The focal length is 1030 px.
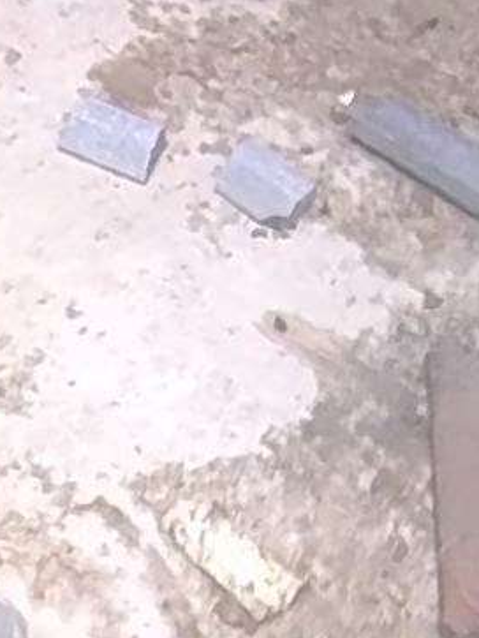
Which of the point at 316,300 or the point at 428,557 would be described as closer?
the point at 428,557

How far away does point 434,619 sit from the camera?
2.027 ft

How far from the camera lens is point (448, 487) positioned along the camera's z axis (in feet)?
2.178

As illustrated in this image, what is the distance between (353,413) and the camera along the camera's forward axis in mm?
702

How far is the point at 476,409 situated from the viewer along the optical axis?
701 mm

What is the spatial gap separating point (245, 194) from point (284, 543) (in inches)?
11.29

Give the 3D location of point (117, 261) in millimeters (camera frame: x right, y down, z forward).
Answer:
(-92, -43, 767)

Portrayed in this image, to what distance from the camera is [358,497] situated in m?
0.662

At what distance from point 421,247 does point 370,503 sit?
22.2 cm

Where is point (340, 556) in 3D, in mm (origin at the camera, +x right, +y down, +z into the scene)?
(63, 147, 640)

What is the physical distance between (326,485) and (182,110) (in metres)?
0.363

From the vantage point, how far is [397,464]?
2.219 ft

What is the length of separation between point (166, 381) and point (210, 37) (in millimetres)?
367

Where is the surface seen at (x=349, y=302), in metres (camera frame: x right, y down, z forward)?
(0.081, -0.012, 0.760)

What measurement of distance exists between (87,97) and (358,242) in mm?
264

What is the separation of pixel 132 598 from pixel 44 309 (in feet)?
0.736

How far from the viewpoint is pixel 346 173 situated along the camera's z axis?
32.87 inches

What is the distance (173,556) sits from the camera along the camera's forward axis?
633 millimetres

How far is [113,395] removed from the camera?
698 mm
